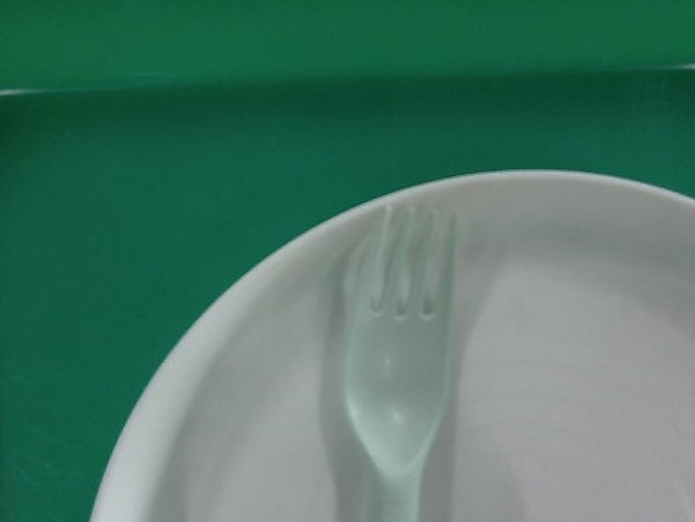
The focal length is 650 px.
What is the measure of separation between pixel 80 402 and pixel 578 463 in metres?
0.119

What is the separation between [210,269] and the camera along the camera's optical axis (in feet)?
0.520

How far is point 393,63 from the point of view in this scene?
0.154 meters

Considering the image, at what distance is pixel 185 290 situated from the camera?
0.520ft

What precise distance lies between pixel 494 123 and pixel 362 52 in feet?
0.118

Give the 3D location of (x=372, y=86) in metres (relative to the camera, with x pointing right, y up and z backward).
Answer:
(0.006, 0.042, -0.158)

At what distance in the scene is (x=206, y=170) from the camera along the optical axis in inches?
6.26

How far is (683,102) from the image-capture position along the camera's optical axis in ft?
0.511

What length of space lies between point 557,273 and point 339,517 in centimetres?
7.6

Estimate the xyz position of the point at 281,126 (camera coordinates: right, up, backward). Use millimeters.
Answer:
(-16, 32, -159)

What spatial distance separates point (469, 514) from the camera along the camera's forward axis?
15.0cm

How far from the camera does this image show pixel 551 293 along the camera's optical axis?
15.0cm

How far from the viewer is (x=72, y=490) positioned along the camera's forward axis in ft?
0.519

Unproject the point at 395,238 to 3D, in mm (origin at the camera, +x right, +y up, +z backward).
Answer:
(11, 5, -144)

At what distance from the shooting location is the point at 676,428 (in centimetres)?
14.9

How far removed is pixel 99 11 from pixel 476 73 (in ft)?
0.277

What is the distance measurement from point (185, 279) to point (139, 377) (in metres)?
0.026

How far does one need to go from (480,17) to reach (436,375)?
8.0cm
